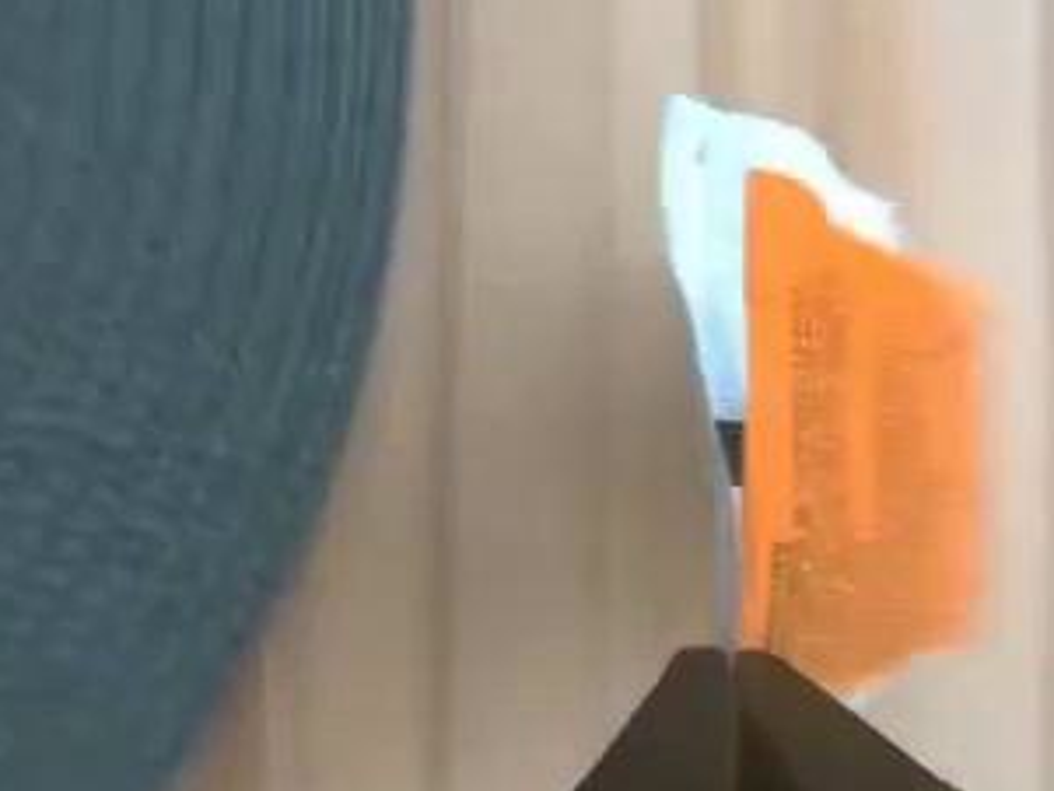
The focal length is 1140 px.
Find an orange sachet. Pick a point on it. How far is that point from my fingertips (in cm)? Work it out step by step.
Where the fingertips would meet: pixel (729, 703), depth ≈ 10.9 cm
Orange sachet: pixel (859, 512), depth ≈ 13.6 cm
Forward = object depth − fingertip depth = 13.6 − 10.9 = 2.7 cm
Right of the fingertips ≈ 1.8 cm
Down from the fingertips ≈ -1.8 cm
Straight-line distance = √(forward² + right² + down²) = √(2.7² + 1.8² + (-1.8)²) = 3.7 cm
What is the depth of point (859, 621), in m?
0.140
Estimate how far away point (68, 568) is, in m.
0.132
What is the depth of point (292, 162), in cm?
13.7
